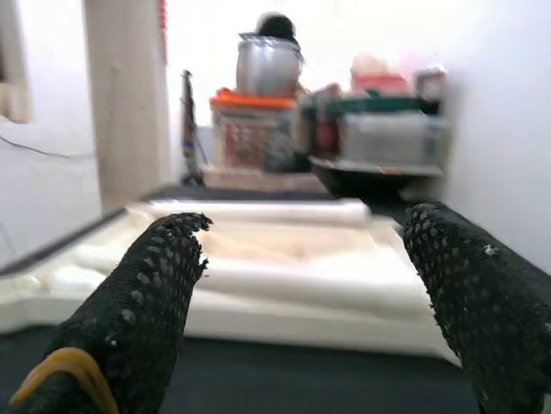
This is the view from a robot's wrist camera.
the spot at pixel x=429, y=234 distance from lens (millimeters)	88
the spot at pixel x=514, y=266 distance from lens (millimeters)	68
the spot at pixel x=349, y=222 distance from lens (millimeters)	583
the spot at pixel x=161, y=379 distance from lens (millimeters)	68
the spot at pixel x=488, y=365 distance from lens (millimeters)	66
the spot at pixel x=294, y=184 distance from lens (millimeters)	1279
